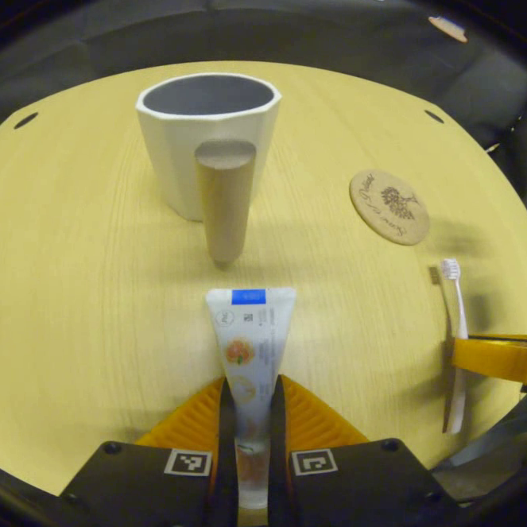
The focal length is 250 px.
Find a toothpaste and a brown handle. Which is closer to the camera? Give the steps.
Toothpaste: at (250, 311), depth: about 15.3 cm
Brown handle: at (226, 156), depth: about 8.1 cm
Comparison: 8.1 < 15.3
Closer: brown handle
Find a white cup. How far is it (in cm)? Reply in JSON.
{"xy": [201, 107], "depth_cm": 13.9}
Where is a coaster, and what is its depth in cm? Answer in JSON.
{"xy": [385, 200], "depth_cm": 20.7}
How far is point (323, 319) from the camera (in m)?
0.17
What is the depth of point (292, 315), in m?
0.17
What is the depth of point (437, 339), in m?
0.17
